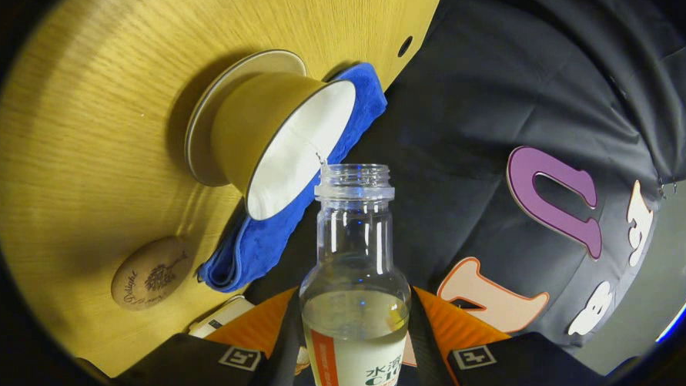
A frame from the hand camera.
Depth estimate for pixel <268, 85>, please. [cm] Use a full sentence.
From the viewpoint of this photo, pixel <268, 85> is 10.7 cm away.
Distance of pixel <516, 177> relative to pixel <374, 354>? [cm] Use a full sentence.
The distance of pixel <374, 354> from pixel <516, 177> is about 52.9 cm.
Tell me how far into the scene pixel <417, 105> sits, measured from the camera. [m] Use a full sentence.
Along the camera's viewing axis, pixel <417, 105> is 0.557 m out.
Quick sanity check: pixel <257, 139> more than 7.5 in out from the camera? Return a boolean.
false
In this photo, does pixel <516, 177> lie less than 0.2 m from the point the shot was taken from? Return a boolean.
false
